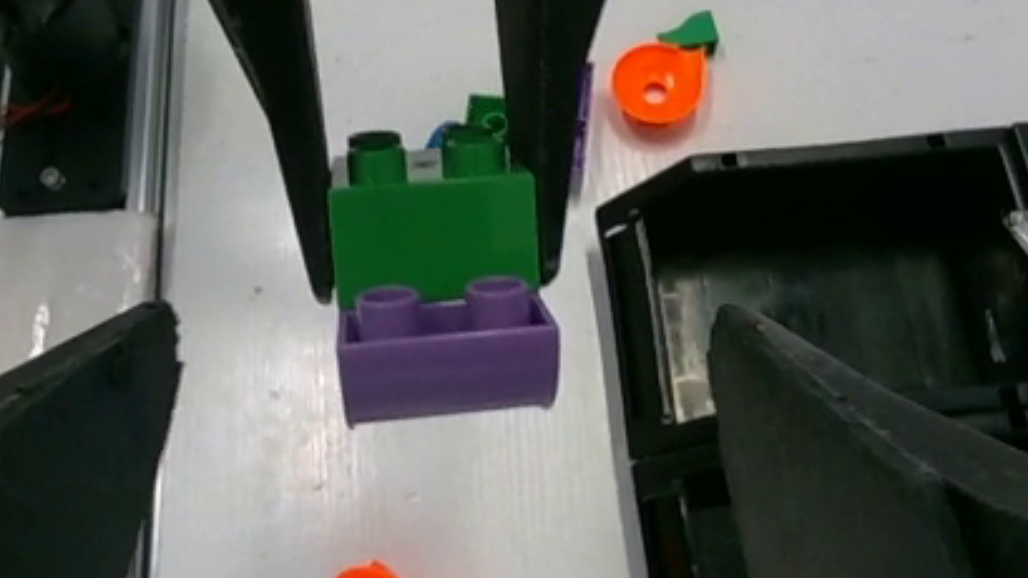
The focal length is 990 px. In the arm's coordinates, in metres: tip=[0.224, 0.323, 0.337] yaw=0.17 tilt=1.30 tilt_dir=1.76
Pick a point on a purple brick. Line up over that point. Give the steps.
Purple brick: at (446, 340)
Spot straight below the gripper: (438, 326)
Offset right in the picture ≈ 0.002 m
Offset up in the picture ≈ -0.005 m
Picture right, in the arm's axes = (cos(yaw), sin(yaw)) = (cos(0.17), sin(0.17)) = (0.986, 0.169)
Picture up, in the arm's axes = (-sin(yaw), cos(yaw)) = (-0.169, 0.986)
Move = offset right · picture right + offset up · picture up = 0.002 · (0.986, 0.169) + (-0.005) · (-0.169, 0.986) = (0.003, -0.005) m
Target = tip + move = (0.224, 0.323) + (0.003, -0.005) = (0.227, 0.318) m
Distance to move = √(0.003² + (-0.005)²) = 0.006 m
Lined up before the move (within 0.02 m)? 0.006 < 0.02, so yes
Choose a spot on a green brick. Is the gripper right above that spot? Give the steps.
Green brick: at (436, 222)
Spot straight below the gripper: (438, 326)
Offset right in the picture ≈ -0.001 m
Offset up in the picture ≈ 0.014 m
Picture right, in the arm's axes = (cos(yaw), sin(yaw)) = (cos(0.17), sin(0.17)) = (0.986, 0.169)
Picture up, in the arm's axes = (-sin(yaw), cos(yaw)) = (-0.169, 0.986)
Move = offset right · picture right + offset up · picture up = -0.001 · (0.986, 0.169) + 0.014 · (-0.169, 0.986) = (-0.003, 0.014) m
Target = tip + move = (0.224, 0.323) + (-0.003, 0.014) = (0.221, 0.337) m
Distance to move = √((-0.003)² + 0.014²) = 0.014 m
Lined up (within 0.02 m)? 0.014 < 0.02, so yes
